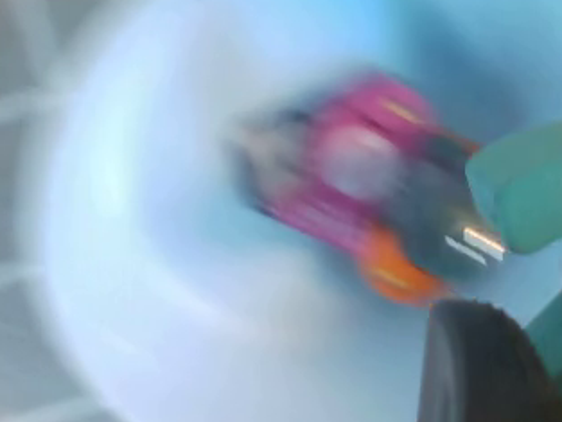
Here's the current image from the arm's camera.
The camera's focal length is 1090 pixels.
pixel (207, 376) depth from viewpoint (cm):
24.8
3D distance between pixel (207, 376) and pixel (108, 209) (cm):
4.4
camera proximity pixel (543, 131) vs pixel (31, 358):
pixel (543, 131)
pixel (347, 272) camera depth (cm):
26.1
